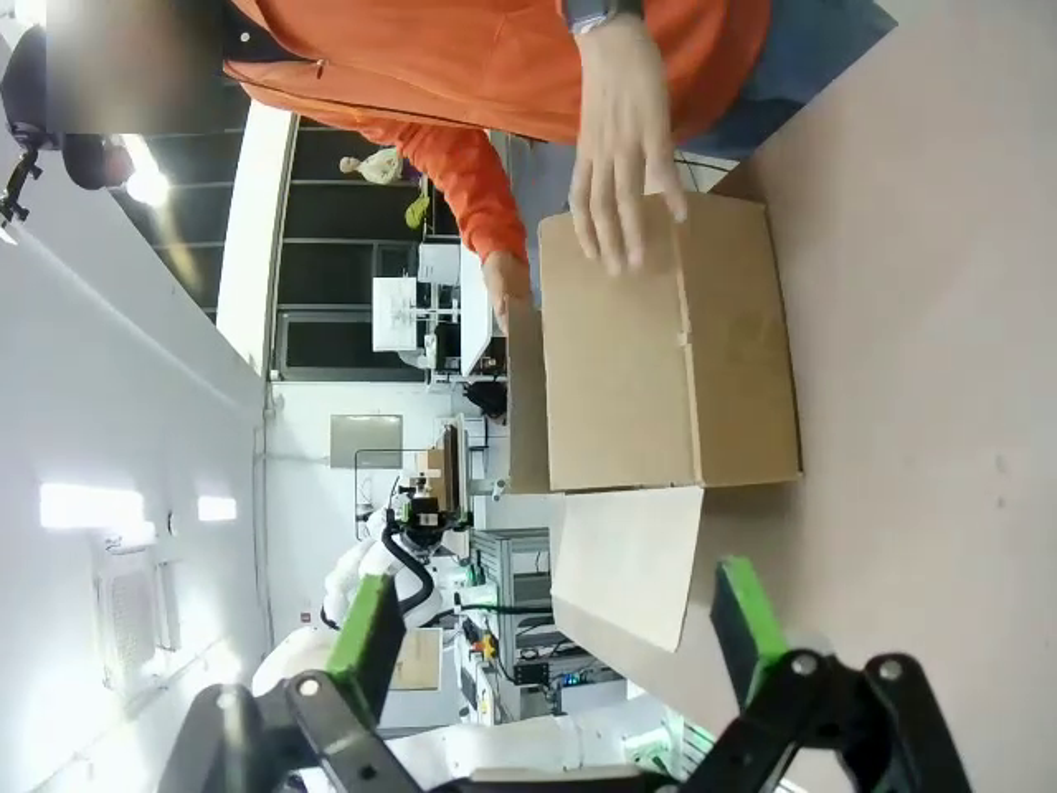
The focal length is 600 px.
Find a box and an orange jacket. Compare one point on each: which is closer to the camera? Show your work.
Box: at (651, 384), depth ≈ 47.9 cm
Orange jacket: at (474, 73), depth ≈ 54.3 cm
Depths: 47.9 < 54.3
Closer to the camera: box
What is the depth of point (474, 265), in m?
2.125
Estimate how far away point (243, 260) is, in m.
4.917
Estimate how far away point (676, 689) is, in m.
0.660
